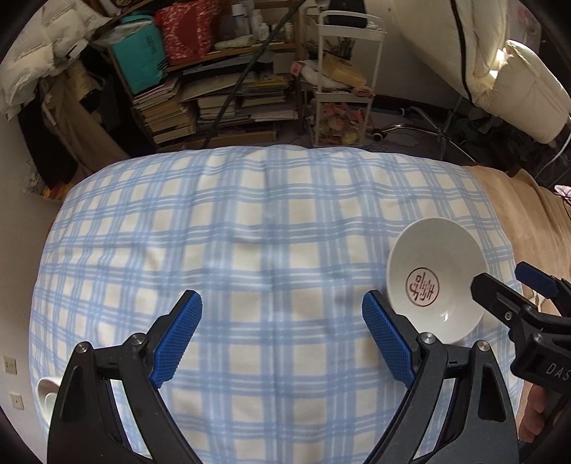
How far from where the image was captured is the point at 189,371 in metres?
0.161

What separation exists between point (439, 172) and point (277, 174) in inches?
9.62

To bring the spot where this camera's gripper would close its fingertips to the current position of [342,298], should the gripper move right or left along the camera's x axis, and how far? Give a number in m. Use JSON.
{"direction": "right", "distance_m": 0.054}

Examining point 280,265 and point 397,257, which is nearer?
point 397,257

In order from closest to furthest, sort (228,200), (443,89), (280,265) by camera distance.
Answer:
(280,265) < (228,200) < (443,89)

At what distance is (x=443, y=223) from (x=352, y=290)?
109 millimetres

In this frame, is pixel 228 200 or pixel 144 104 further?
pixel 144 104

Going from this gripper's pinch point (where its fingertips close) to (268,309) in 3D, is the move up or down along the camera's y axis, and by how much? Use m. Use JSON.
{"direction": "down", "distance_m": 0.035}

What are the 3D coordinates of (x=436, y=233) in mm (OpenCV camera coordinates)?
(146, 1, 172)

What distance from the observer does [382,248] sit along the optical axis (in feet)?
0.693

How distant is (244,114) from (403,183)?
772mm

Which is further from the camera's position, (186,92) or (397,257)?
(186,92)

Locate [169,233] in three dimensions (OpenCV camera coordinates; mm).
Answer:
(-132, 2, 234)

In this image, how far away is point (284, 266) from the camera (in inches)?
8.26

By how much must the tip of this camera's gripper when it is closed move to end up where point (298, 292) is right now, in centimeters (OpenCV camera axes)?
(1.5, 2.0, 6.5)

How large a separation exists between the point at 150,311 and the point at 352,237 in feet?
0.736

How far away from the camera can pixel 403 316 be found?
0.264ft

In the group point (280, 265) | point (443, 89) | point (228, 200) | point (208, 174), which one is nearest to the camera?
point (280, 265)

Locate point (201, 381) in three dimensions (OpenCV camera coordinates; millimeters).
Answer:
(-75, 137, 159)

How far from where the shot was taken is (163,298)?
196mm

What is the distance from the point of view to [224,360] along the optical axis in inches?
6.71

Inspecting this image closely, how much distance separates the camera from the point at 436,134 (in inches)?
29.39

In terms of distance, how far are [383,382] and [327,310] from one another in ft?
0.303

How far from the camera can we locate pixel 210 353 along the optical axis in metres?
0.172

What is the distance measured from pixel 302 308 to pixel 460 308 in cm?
15.8

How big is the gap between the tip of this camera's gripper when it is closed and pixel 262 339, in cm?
7.9

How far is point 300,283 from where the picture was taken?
7.85 inches
